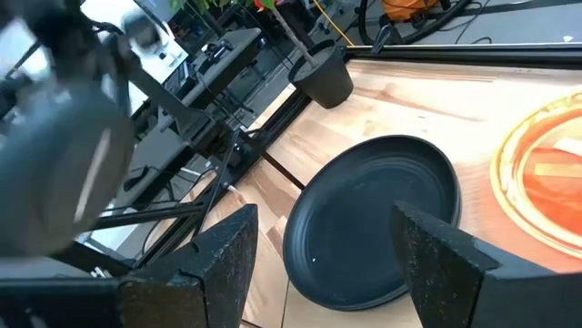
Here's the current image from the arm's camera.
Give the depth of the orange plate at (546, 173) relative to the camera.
About 24 cm
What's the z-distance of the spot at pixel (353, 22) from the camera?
About 317 cm
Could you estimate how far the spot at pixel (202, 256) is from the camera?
About 7 cm
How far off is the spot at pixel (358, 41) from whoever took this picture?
About 281 cm
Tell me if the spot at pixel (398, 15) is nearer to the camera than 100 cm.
No
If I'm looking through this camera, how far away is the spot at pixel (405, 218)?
About 9 cm
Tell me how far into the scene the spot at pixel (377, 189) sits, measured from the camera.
About 32 cm
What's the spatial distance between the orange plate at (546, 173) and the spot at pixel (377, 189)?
About 14 cm
